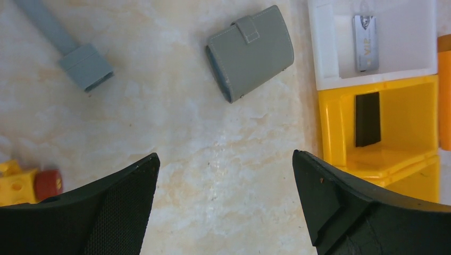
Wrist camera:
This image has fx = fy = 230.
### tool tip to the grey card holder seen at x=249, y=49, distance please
about 15.5 centimeters

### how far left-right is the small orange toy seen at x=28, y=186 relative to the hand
16.3 centimeters left

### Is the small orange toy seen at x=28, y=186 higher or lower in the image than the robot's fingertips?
lower

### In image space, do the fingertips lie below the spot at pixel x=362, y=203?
no

